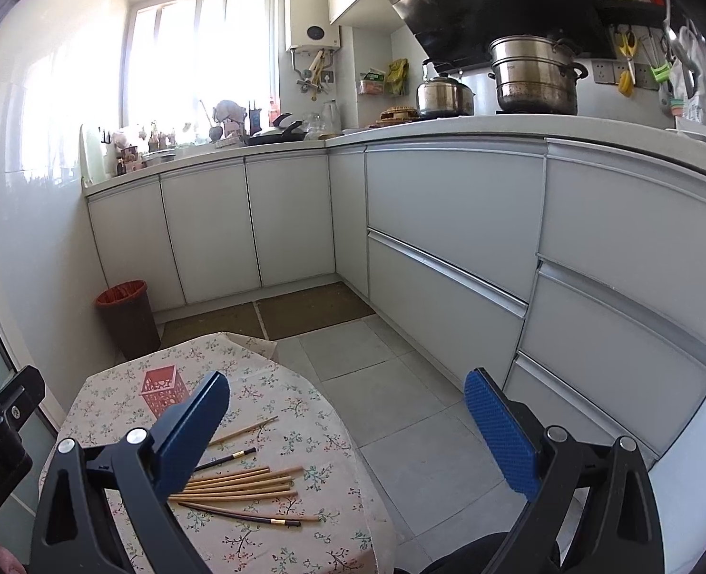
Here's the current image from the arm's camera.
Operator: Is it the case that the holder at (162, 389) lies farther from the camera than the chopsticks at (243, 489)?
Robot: Yep.
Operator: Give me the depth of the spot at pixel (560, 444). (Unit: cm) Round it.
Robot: 6 centimetres.
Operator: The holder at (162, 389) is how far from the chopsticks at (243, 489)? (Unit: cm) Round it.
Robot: 22 centimetres.
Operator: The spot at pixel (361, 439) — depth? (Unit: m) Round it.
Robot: 0.73 metres.
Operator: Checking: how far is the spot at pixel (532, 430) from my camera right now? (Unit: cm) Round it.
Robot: 7 centimetres.
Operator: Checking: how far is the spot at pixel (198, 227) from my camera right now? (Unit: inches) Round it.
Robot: 47 inches.
